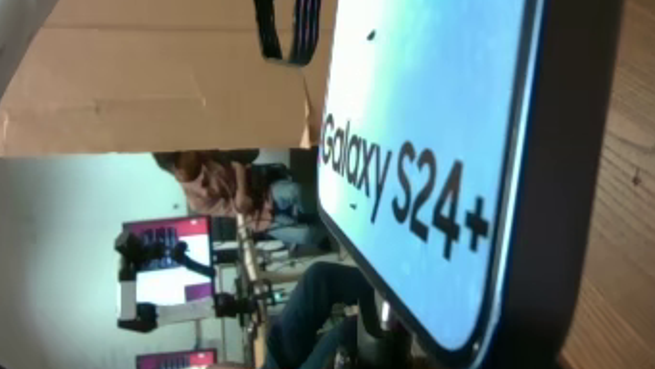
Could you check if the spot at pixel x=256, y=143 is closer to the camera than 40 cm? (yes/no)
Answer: No.
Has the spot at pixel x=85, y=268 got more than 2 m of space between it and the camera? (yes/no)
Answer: Yes.
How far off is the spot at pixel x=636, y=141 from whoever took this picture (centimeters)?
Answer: 36
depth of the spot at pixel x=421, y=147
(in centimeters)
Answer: 7
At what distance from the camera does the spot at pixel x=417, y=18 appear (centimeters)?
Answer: 7
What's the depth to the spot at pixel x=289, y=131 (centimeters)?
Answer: 80
